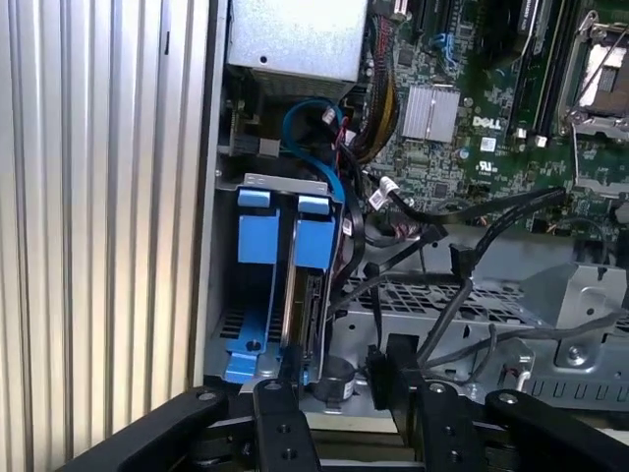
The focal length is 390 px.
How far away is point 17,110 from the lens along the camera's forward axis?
327 mm

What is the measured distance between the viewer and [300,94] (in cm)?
23.8

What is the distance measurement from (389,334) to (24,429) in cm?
38.5

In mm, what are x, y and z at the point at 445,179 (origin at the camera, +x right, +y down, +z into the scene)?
(117, -54, 348)

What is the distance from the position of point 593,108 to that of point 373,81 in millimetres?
222

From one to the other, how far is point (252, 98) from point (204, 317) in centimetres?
12.5

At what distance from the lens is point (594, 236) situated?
37.0cm

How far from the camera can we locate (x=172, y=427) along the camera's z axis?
0.298 ft

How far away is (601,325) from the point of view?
264 mm

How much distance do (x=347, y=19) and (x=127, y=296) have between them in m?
0.314

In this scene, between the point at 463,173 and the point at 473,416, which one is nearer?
the point at 473,416

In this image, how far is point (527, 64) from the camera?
0.322m

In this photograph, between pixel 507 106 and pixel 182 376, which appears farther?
pixel 182 376

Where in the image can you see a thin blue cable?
(287, 128)

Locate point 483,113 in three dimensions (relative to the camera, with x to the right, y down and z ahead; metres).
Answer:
(0.146, -0.110, 0.336)

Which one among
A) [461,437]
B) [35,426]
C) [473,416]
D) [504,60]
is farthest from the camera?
[35,426]

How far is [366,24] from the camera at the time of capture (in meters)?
0.184

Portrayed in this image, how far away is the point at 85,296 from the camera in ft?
1.202

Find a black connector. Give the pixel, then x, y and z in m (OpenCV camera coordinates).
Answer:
(376, 378), at (0.024, 0.054, 0.152)
